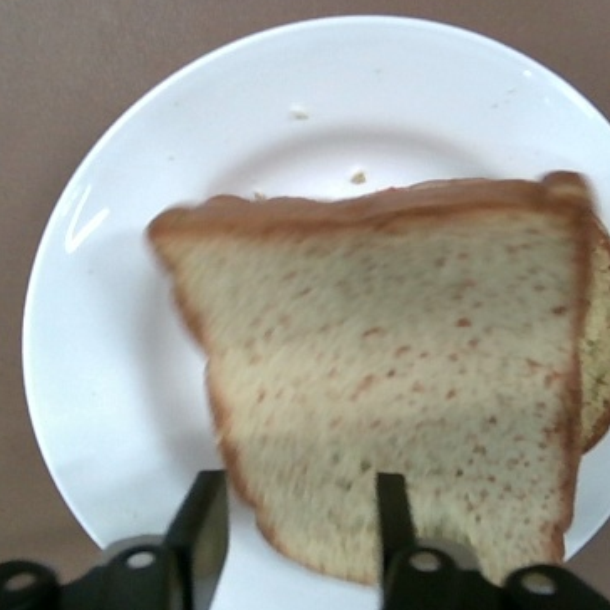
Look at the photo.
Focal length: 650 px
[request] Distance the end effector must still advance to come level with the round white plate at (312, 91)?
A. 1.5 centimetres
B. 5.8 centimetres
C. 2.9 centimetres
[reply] B. 5.8 centimetres
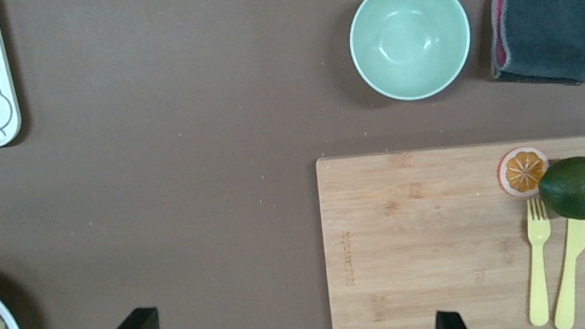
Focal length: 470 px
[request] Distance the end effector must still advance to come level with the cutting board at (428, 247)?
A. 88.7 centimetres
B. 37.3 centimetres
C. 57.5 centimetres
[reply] B. 37.3 centimetres
